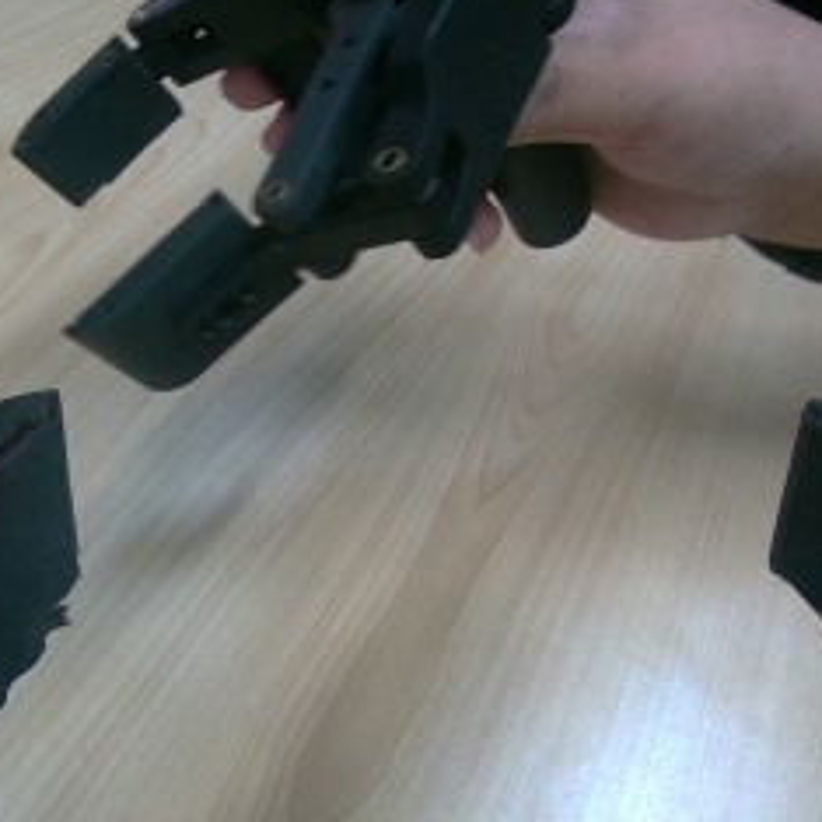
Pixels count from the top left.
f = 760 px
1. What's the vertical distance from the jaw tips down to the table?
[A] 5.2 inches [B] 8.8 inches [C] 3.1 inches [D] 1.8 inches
[A]
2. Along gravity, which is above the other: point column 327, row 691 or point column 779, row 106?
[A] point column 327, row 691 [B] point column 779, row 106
[B]
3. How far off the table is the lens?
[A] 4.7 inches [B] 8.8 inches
[B]
